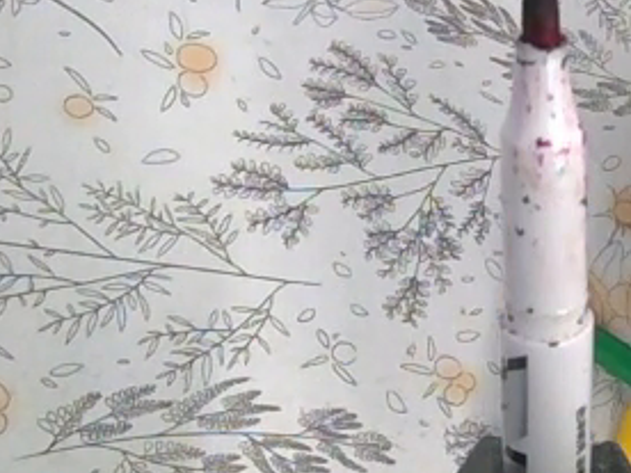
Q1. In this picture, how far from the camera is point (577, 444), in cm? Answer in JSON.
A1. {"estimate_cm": 10.1}

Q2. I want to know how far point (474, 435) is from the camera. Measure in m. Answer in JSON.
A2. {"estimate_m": 0.340}

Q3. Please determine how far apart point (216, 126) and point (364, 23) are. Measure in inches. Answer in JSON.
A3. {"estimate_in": 2.8}

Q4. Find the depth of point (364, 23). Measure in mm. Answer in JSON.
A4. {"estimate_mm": 383}

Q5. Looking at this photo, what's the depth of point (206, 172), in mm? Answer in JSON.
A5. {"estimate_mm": 353}

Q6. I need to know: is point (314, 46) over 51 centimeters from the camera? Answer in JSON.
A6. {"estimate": false}

